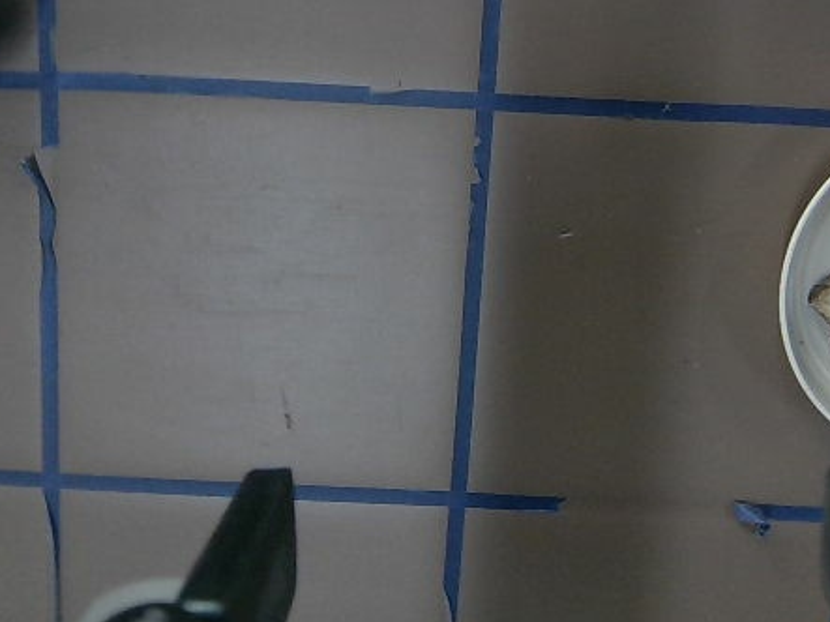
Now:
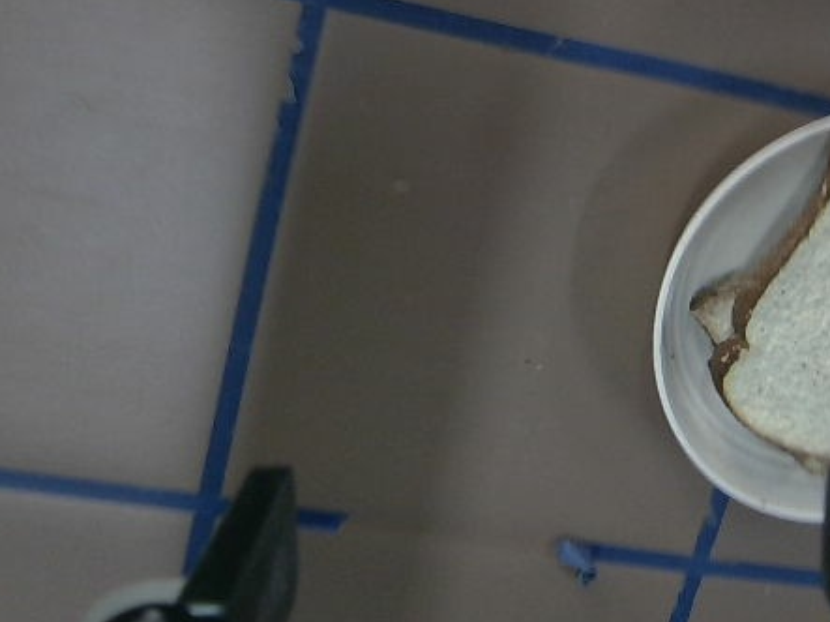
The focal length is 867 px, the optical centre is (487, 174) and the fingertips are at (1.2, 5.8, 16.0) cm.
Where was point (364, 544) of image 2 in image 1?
[581, 520]
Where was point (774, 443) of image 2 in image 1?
out of view
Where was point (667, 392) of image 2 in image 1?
[802, 372]
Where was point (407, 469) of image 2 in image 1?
[606, 457]
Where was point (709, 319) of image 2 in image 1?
[825, 307]
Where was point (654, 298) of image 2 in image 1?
[776, 296]
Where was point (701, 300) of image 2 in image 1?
[816, 293]
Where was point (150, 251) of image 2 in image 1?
[394, 308]
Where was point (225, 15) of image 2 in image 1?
[424, 129]
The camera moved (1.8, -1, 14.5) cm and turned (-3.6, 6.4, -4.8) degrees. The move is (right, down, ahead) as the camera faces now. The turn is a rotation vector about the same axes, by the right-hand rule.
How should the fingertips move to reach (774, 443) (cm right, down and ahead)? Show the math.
Same point in image 1: out of view, so can't triangulate
Depth: about 37.4 cm
Right of the camera = (x - centre x) * depth / focal length = (774 - 487) * 37.4 / 867 = 12.4 cm
Down from the camera = (y - centre y) * depth / focal length = (443 - 174) * 37.4 / 867 = 11.6 cm
Offset = (right, down, depth) - fingertips = (12.4, 11.6, 37.4) - (1.2, 5.8, 16.0) = (11.2, 5.8, 21.4) cm
Between the fingers? no
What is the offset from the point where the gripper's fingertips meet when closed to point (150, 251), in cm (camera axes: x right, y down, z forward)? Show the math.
Same point in image 1: (394, 308)
Lens distortion: small
With the camera's turn undone = (394, 308) rotated by (3.6, -6.4, 4.8) degrees = (287, 242)
Shift in x = 287 - 150 = 137 px
Pixels from centre = 287 - 487 = -200 px
Depth = (focal length * move right - pixels from centre * move ahead) / shift = (867 * 1.8 - (-200) * 14.5) / 137 = (1560.6 - (-2900)) / 137 = 4460.6 / 137 = 32.6 cm
Right of the camera = (x - centre x) * depth / focal length = (150 - 487) * 32.6 / 867 = -12.7 cm
Down from the camera = (y - centre y) * depth / focal length = (251 - 174) * 32.6 / 867 = 2.9 cm
Offset = (right, down, depth) - fingertips = (-12.7, 2.9, 32.6) - (1.2, 5.8, 16.0) = (-13.9, -2.9, 16.6) cm
Between the fingers? no
